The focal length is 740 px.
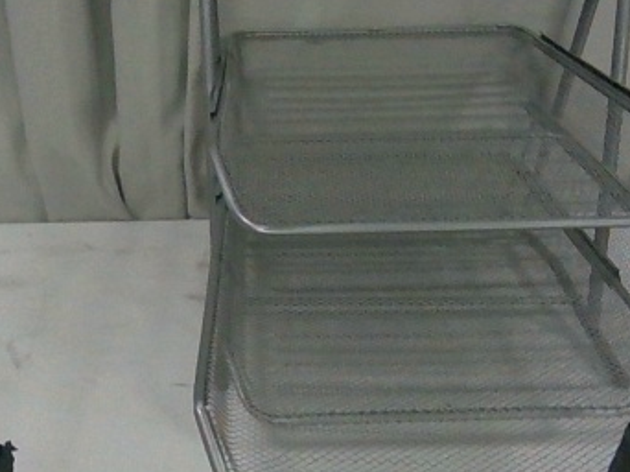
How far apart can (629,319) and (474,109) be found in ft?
0.961

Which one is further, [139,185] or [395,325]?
[139,185]

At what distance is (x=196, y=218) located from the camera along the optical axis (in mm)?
749

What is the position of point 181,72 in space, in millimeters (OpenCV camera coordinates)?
(-122, -147, 665)

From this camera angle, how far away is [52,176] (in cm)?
70.0

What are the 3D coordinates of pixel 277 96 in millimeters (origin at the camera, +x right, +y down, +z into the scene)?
(-36, -127, 685)

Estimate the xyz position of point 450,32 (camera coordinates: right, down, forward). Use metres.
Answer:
(0.116, -0.177, 0.670)

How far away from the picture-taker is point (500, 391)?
52.8cm

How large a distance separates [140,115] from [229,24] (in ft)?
0.374

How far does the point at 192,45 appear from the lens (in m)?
0.647

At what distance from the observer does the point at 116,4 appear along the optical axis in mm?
618

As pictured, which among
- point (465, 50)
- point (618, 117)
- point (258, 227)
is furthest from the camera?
point (465, 50)

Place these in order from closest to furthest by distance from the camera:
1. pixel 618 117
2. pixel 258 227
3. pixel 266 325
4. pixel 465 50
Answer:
pixel 258 227, pixel 618 117, pixel 266 325, pixel 465 50

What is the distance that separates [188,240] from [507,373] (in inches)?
12.96

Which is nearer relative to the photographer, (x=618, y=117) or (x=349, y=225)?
(x=349, y=225)

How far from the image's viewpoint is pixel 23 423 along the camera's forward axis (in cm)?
47.9

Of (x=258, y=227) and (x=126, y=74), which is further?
(x=126, y=74)

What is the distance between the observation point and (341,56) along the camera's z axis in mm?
670

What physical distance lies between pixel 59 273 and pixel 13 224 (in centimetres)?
12.5

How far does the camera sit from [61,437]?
469mm

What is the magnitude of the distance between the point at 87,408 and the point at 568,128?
48.5 cm

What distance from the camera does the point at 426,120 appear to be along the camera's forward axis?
709 millimetres

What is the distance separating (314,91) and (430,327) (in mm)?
243
